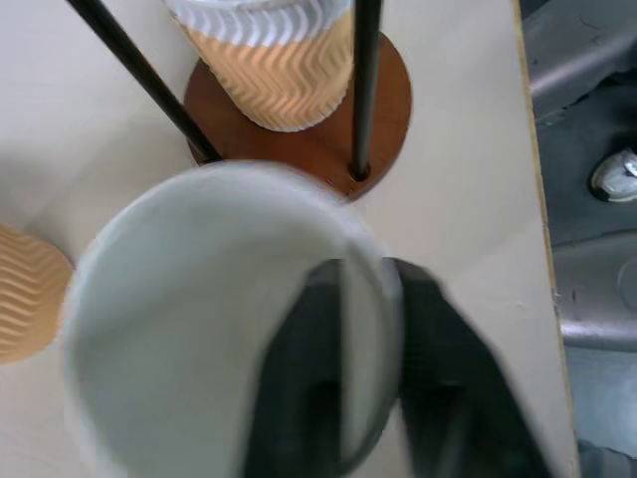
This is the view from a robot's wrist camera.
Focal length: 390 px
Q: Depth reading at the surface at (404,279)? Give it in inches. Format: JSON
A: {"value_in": 3.1}
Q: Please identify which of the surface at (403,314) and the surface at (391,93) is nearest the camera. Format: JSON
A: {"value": "surface at (403,314)"}
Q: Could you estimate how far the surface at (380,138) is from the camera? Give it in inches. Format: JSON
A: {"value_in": 7.3}
